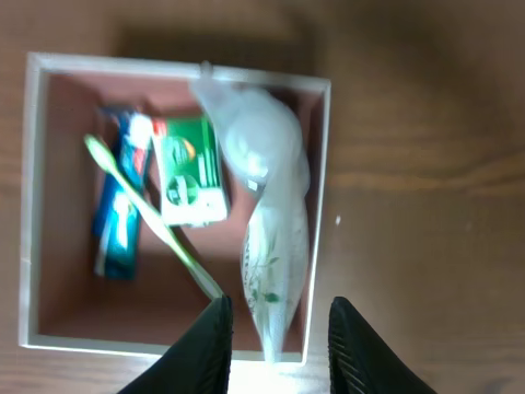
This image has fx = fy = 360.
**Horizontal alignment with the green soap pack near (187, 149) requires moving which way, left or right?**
left

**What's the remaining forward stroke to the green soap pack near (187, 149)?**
approx. 207 mm

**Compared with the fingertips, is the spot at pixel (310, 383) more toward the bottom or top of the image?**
bottom

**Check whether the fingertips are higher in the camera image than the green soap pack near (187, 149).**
no

